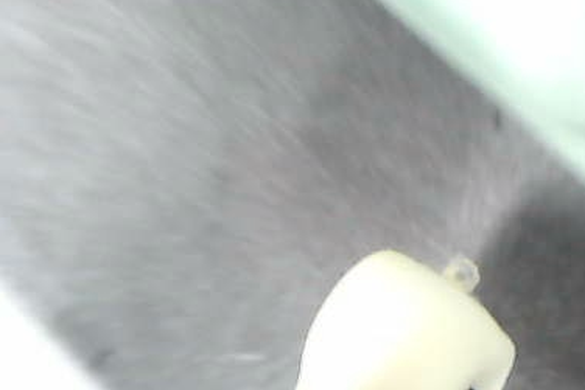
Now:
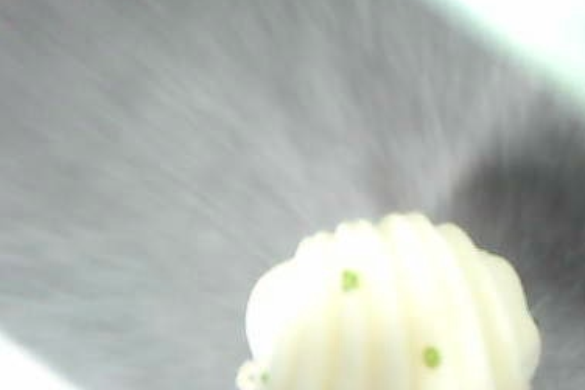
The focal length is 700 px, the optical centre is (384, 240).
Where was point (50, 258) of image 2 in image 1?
out of view
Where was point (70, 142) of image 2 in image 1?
hidden
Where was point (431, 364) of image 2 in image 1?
out of view
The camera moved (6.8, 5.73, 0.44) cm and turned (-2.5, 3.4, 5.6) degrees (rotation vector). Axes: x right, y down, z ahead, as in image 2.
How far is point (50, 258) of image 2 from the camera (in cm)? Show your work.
Same point in image 1: out of view, so can't triangulate
Estimated depth ≈ 20.5 cm
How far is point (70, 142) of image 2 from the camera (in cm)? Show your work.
Same point in image 1: hidden, so can't triangulate
Estimated depth ≈ 19.9 cm
